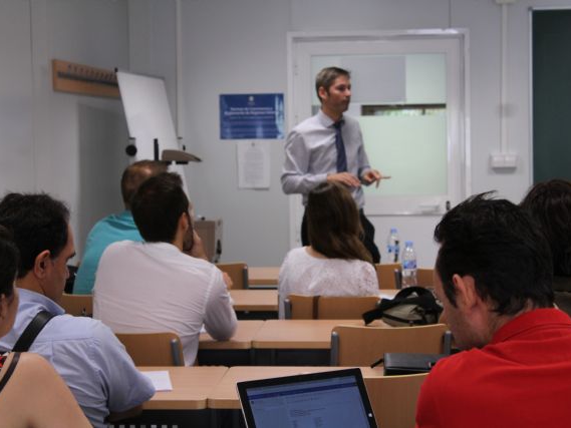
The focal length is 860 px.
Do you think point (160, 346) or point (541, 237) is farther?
point (160, 346)

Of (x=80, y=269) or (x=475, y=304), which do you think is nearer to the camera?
(x=475, y=304)

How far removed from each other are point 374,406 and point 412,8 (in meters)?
5.73

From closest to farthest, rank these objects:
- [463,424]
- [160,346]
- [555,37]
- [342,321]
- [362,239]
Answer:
[463,424], [160,346], [342,321], [362,239], [555,37]

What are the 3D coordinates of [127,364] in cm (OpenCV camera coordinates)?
(-44, 42, 243)

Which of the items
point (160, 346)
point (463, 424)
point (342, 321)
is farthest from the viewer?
point (342, 321)

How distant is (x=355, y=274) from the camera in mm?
4043

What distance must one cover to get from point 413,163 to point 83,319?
5620mm

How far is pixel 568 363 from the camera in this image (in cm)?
143

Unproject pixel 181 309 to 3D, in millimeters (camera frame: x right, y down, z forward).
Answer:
(-405, 370, 3341)

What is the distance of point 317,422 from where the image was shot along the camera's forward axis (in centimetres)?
216

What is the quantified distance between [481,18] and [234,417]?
18.4ft

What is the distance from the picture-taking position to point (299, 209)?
782 centimetres

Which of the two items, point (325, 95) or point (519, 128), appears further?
point (519, 128)

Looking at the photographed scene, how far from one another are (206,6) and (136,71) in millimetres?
862

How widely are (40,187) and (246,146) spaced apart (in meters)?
2.19

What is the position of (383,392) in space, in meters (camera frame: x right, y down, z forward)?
(0.28, 0.51, 2.46)

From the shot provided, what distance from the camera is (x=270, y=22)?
25.4 ft

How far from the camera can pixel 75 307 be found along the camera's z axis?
13.1 feet

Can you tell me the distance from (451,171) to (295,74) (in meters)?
1.64

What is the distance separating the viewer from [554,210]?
8.71ft

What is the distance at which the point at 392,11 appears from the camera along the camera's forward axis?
7631mm

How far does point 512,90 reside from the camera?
7.56m
